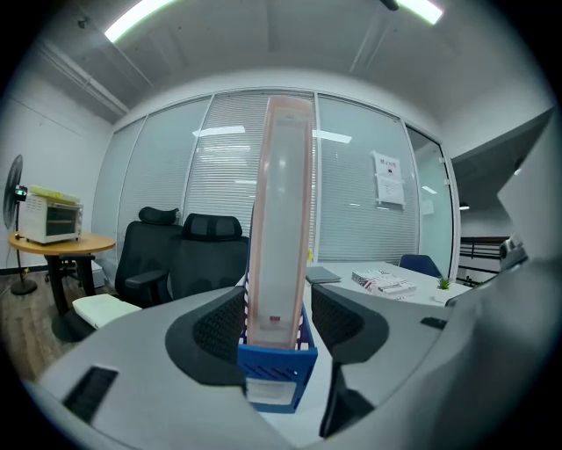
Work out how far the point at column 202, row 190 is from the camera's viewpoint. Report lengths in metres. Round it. 0.95 m
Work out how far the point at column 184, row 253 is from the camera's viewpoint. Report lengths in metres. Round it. 0.62 m
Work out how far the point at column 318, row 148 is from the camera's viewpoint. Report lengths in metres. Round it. 0.98 m
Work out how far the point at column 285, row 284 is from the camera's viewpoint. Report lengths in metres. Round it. 0.08 m
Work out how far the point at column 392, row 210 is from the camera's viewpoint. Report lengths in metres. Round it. 0.94 m
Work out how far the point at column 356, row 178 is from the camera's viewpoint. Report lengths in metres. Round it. 0.96 m
